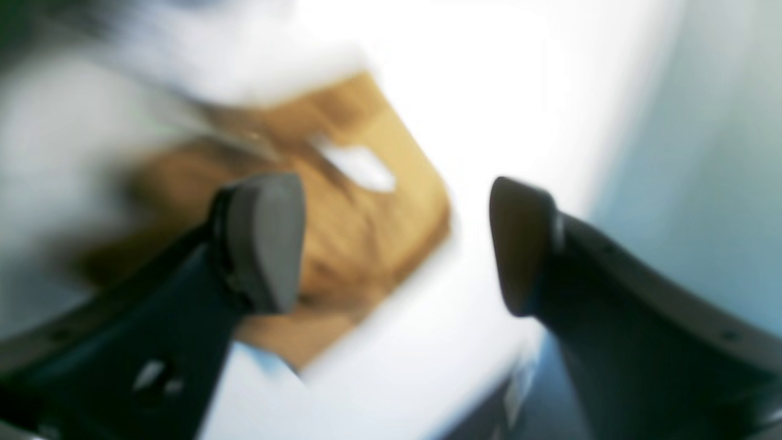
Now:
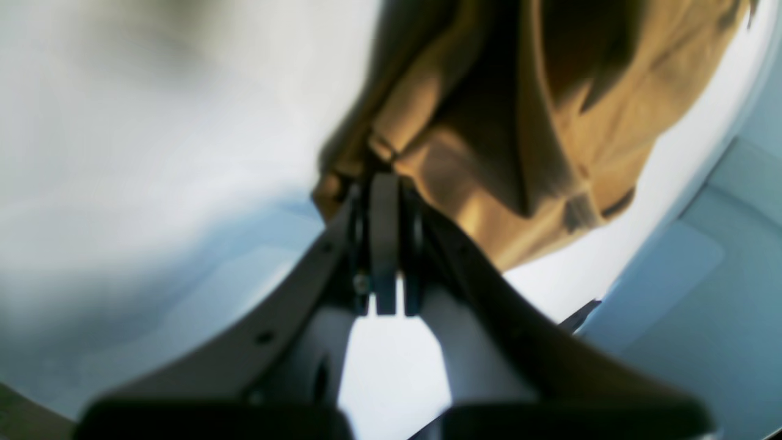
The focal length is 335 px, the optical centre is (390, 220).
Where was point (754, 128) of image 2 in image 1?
[607, 186]
